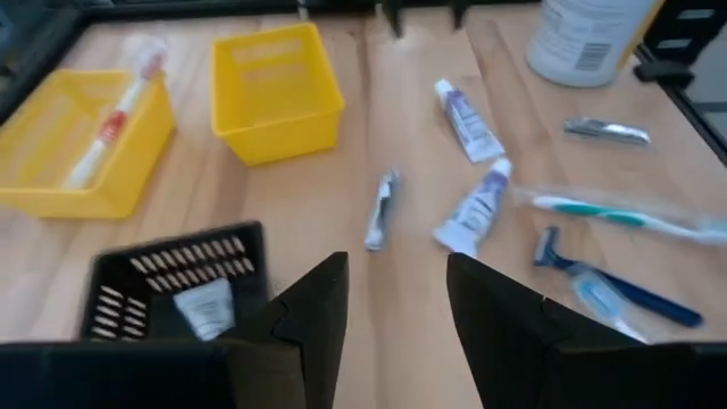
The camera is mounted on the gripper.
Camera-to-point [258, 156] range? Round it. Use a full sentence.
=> The z-distance from the camera to point [258, 156] is 13 inches.
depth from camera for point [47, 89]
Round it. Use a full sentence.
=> In camera coordinates, point [47, 89] has a depth of 14 inches.
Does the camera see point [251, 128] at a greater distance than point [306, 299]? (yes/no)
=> Yes
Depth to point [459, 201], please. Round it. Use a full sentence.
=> The scene depth at point [459, 201] is 13 inches.
